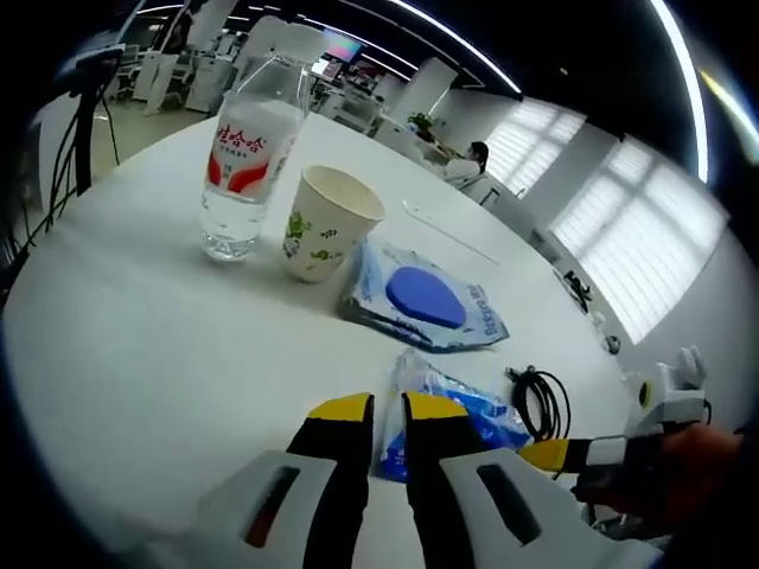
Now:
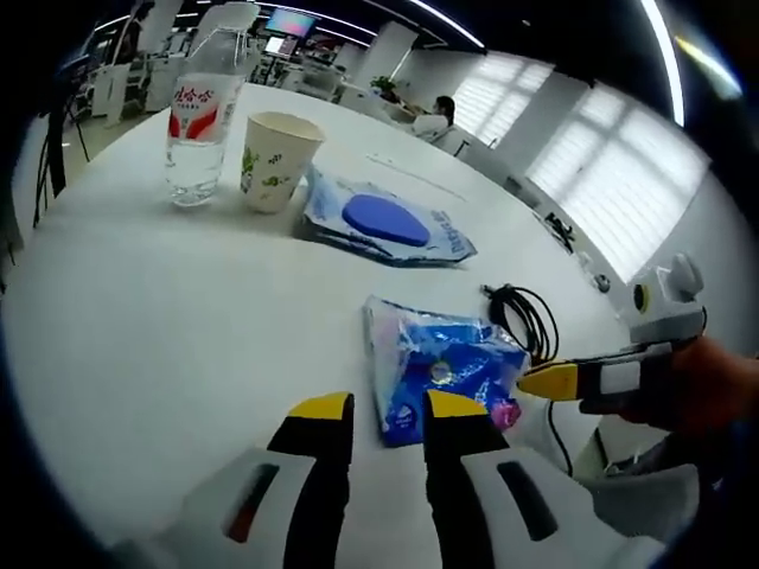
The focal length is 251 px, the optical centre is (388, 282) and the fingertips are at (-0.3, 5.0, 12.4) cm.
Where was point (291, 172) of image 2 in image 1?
[343, 248]
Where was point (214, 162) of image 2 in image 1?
[257, 220]
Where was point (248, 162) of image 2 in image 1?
[297, 228]
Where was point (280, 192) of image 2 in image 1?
[328, 265]
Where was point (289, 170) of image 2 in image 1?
[342, 246]
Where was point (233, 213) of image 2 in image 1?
[272, 278]
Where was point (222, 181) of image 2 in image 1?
[262, 235]
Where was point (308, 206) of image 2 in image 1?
[357, 286]
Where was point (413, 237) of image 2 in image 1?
[451, 319]
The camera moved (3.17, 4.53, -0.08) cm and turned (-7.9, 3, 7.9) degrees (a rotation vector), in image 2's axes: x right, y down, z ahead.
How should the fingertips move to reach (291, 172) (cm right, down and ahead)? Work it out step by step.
Same point in image 1: (343, 248)
Lens distortion: too large to triangulate
Estimated depth ≈ 18.2 cm
Right of the camera ≈ -8.0 cm
Down from the camera ≈ -9.1 cm
Offset = (right, down, depth) - fingertips = (-8.0, -9.1, 18.2) - (-0.3, 5.0, 12.4) = (-7.7, -14.1, 5.8) cm
Would the fingertips close on that exact spot? no
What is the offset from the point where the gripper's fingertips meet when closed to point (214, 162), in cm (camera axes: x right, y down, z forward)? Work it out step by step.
Same point in image 1: (257, 220)
Lens distortion: too large to triangulate
Estimated depth ≈ 15.2 cm
Right of the camera ≈ -14.3 cm
Down from the camera ≈ -9.8 cm
Offset = (right, down, depth) - fingertips = (-14.3, -9.8, 15.2) - (-0.3, 5.0, 12.4) = (-14.0, -14.8, 2.8) cm
Would the fingertips close on that exact spot? no
